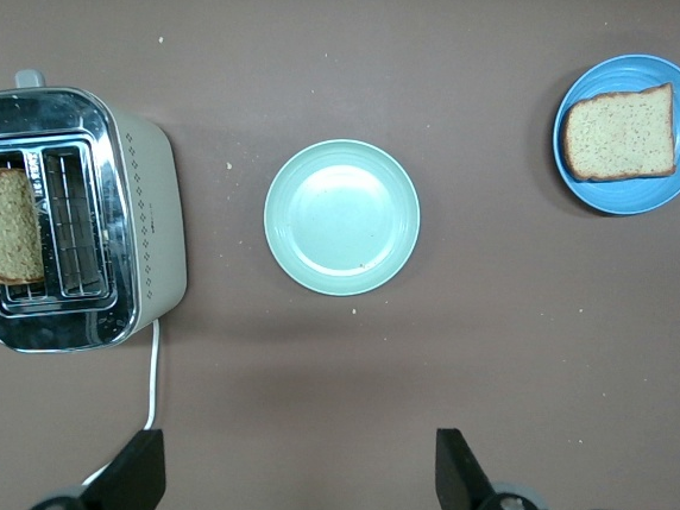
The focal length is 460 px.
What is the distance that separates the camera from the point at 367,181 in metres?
0.598

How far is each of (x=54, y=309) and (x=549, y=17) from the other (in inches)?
26.18

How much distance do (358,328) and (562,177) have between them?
0.332 metres

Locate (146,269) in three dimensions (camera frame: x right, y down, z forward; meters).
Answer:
(-0.195, 0.015, 0.460)

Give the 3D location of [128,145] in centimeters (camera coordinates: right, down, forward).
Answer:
(-20.6, -10.7, 44.7)

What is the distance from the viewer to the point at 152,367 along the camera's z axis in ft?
2.027

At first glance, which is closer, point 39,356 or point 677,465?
point 39,356

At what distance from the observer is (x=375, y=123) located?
0.599 meters

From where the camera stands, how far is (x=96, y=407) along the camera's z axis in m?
0.627

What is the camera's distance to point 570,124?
58.4cm

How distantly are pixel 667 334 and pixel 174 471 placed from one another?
72.0 centimetres

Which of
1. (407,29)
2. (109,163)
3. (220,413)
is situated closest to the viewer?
(109,163)

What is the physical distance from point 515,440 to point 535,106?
1.509ft

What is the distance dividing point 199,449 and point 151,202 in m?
0.366

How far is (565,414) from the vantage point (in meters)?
0.651

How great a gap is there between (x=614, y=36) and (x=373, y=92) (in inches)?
12.41

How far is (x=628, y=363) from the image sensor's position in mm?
646

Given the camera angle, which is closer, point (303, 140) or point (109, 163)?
point (109, 163)

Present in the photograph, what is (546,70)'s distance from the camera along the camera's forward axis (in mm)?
599

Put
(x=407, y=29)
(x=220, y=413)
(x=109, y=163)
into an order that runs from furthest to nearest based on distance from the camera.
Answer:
(x=220, y=413) > (x=407, y=29) > (x=109, y=163)

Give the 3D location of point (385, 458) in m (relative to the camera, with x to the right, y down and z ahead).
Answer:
(0.065, 0.290, 0.649)

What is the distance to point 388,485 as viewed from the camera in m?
0.654

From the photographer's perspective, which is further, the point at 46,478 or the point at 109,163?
the point at 46,478
